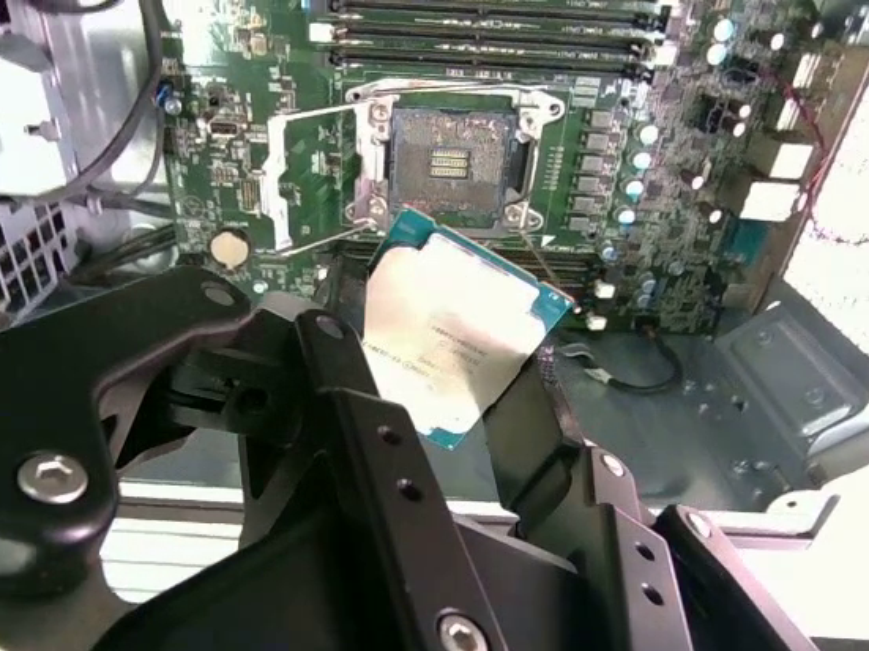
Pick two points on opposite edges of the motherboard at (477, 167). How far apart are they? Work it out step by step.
True size ≈ 30.4 cm
Edge pixels: (167, 167), (811, 167)
Size in the image = 811 - 167 = 644 px
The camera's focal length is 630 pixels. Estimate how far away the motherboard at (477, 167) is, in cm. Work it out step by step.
Distance from the camera = focal length * true size / size in the image = 630 * 30.4 / 644 = 29.7 cm
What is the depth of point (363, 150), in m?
0.300
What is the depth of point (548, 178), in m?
0.312
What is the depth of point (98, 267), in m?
0.352
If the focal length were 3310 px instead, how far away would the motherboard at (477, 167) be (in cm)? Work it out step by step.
Distance from the camera = focal length * true size / size in the image = 3310 * 30.4 / 644 = 156.2 cm
